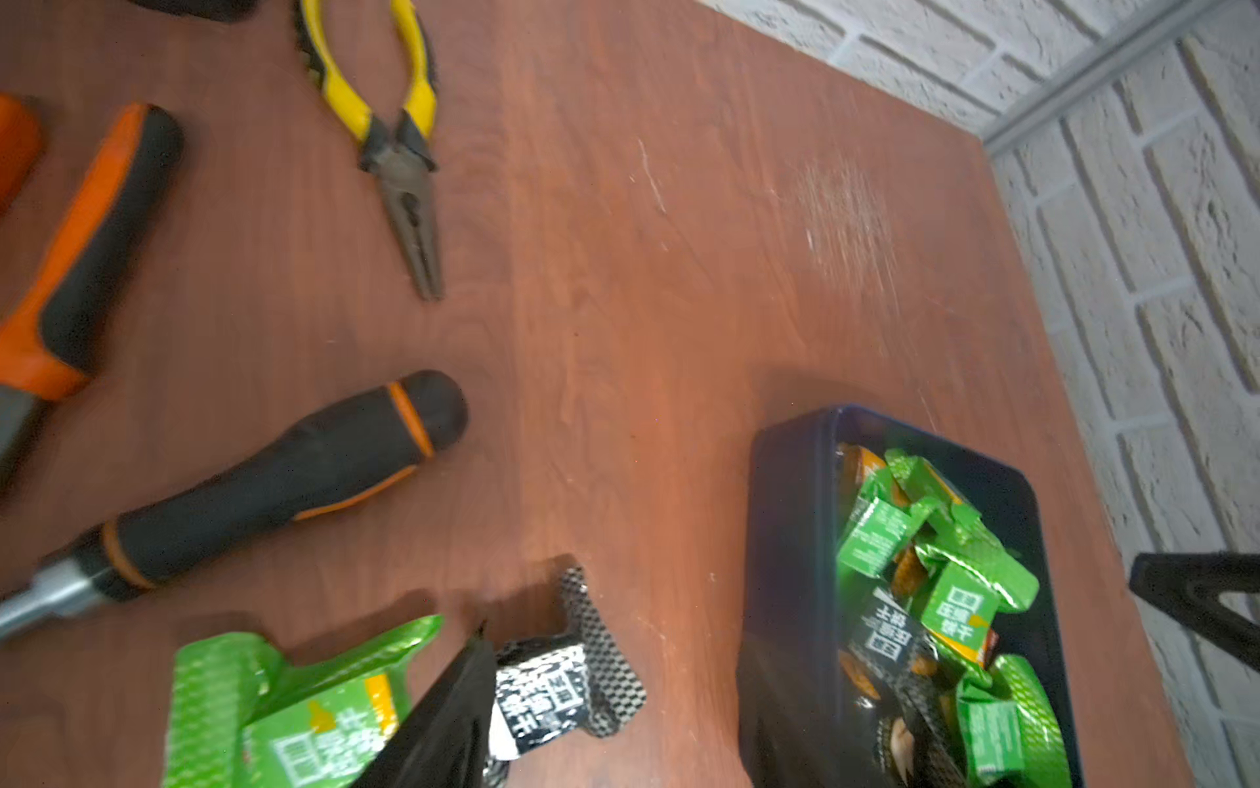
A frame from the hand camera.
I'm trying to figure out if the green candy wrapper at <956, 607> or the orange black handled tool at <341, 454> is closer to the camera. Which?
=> The orange black handled tool.
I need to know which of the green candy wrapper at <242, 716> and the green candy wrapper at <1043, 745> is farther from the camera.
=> The green candy wrapper at <1043, 745>.
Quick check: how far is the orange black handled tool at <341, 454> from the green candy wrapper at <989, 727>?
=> ~13.5 in.
